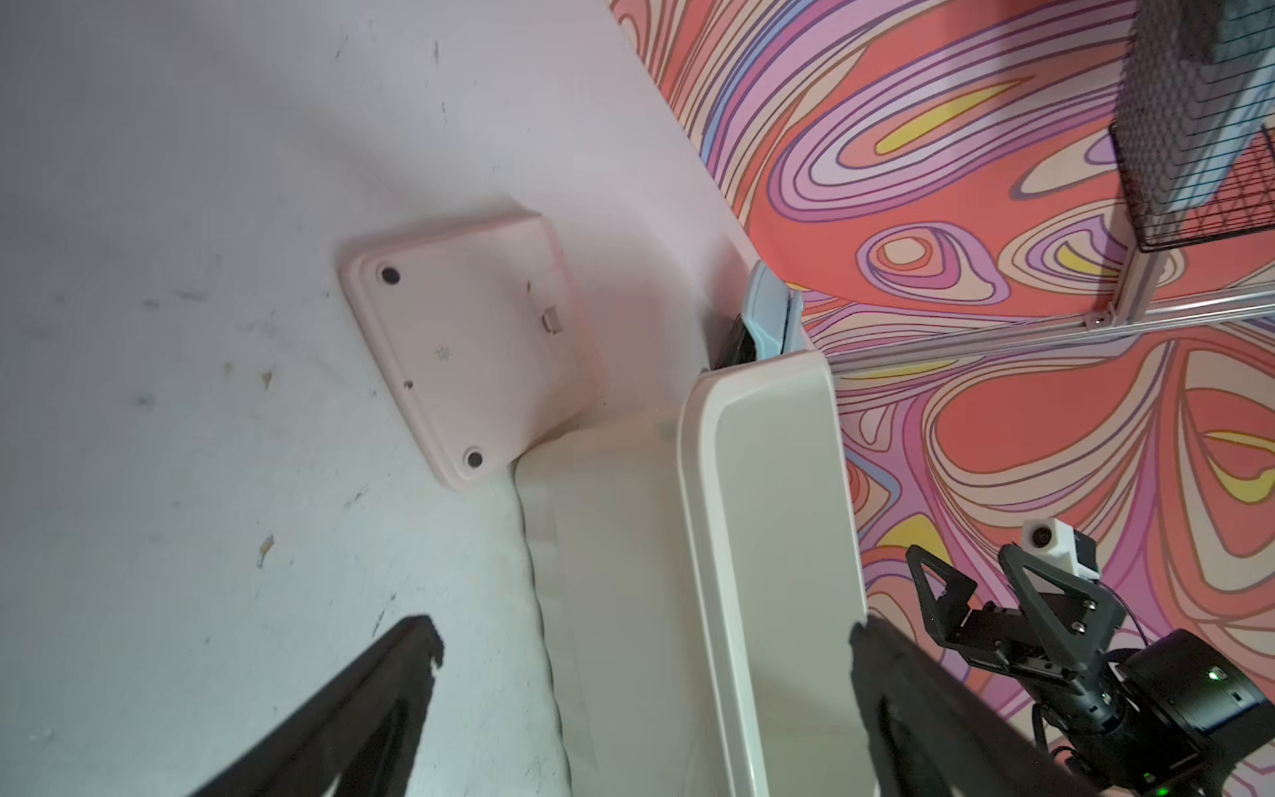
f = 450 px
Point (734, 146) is 2.3 cm above the table.
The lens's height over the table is 22.3 cm.
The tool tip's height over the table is 16.1 cm.
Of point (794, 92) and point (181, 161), point (794, 92) is higher.
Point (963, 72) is 25.8 cm above the table.
